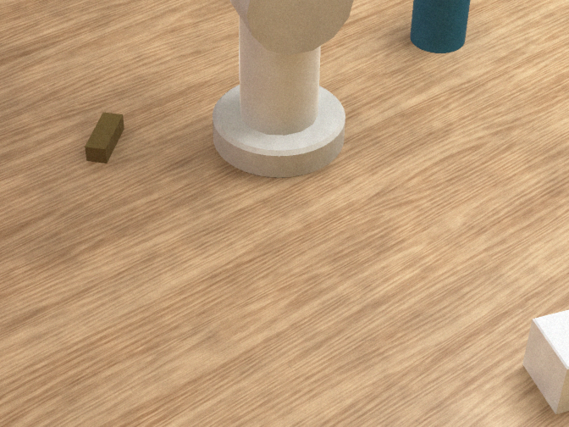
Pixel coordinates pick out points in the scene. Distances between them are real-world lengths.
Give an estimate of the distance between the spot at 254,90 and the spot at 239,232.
144 millimetres

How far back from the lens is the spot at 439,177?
1167 millimetres

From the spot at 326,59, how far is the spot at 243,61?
221 millimetres

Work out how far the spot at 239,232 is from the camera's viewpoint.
1100 millimetres

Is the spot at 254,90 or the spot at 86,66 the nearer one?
The spot at 254,90

